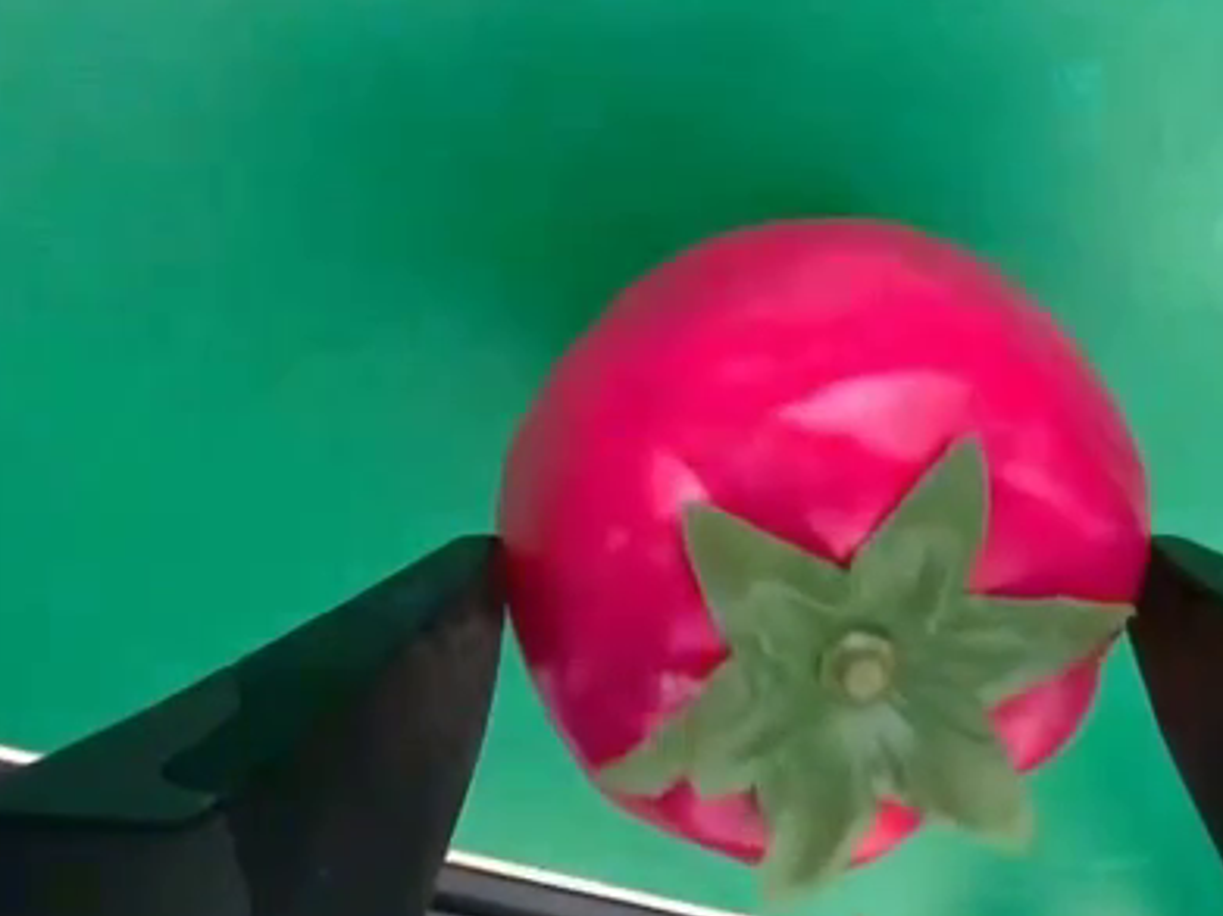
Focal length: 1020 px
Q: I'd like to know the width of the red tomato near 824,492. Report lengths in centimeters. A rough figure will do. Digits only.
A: 6
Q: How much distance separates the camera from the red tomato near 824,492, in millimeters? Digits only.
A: 91
